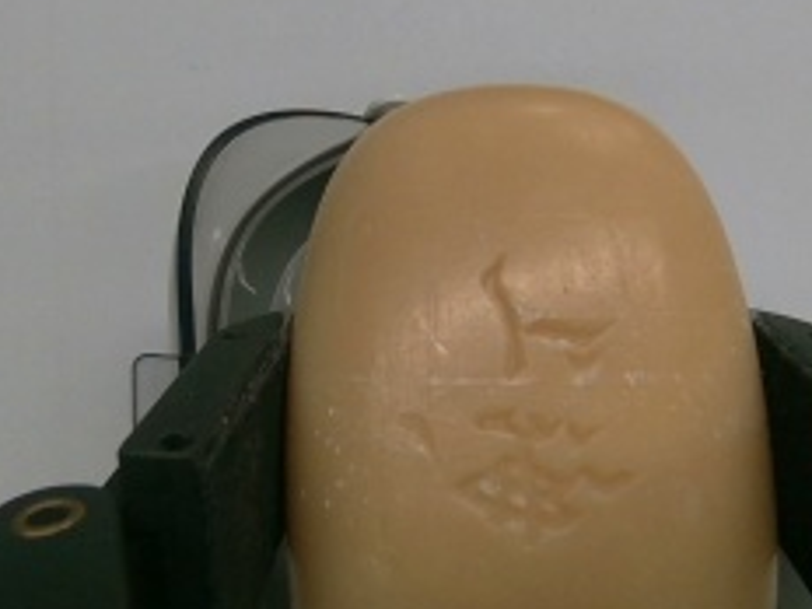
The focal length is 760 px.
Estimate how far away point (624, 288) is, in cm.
8.3
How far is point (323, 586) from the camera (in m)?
0.078
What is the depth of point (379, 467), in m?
0.078
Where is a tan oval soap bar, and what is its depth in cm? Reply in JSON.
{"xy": [533, 540], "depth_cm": 7.4}
